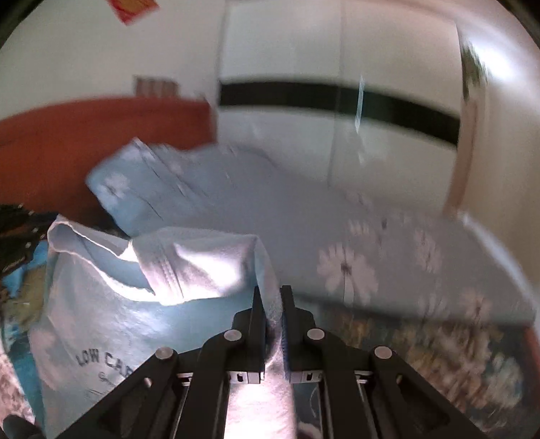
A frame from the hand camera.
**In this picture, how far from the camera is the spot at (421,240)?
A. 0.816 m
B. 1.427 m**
A

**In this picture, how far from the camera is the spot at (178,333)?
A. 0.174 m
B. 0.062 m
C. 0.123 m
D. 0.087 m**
C

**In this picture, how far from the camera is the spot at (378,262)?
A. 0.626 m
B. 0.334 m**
A

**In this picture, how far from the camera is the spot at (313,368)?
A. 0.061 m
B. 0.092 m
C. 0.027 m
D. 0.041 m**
A

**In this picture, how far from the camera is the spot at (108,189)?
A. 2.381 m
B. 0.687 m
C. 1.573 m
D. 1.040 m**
B

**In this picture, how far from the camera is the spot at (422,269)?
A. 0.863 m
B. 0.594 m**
B

